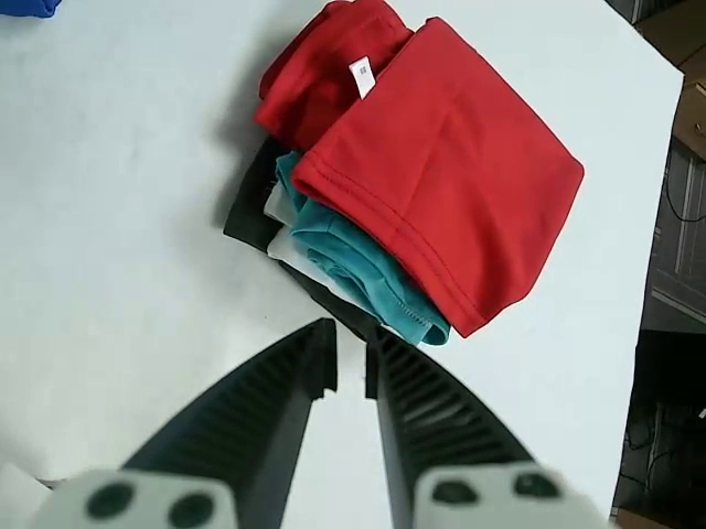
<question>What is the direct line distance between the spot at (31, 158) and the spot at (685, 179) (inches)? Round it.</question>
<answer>80 inches</answer>
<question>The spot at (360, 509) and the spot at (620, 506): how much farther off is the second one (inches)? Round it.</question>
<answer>48 inches</answer>
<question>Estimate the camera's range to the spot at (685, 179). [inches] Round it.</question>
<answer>70 inches</answer>
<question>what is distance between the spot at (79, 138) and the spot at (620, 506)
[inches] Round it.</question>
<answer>71 inches</answer>
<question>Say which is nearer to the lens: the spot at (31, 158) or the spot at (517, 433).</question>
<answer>the spot at (31, 158)</answer>
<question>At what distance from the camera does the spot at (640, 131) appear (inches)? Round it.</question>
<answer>20 inches</answer>
